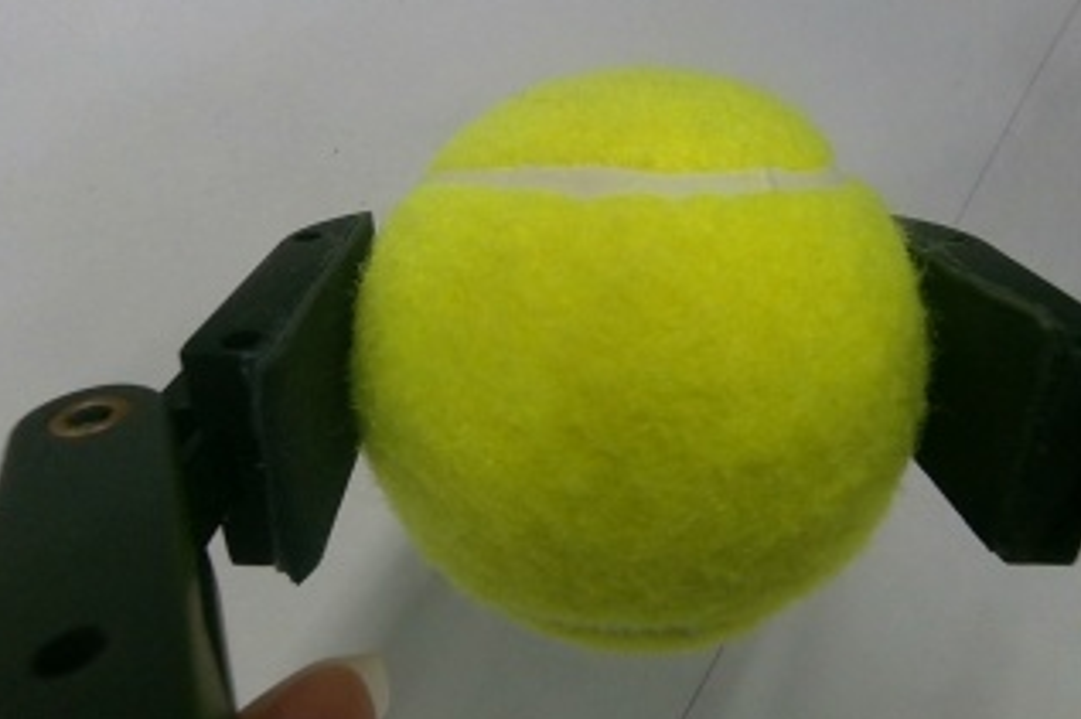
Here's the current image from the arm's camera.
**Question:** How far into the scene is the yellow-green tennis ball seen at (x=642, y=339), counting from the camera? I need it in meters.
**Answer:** about 0.07 meters

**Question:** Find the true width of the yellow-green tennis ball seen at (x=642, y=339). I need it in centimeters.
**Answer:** about 7 centimeters

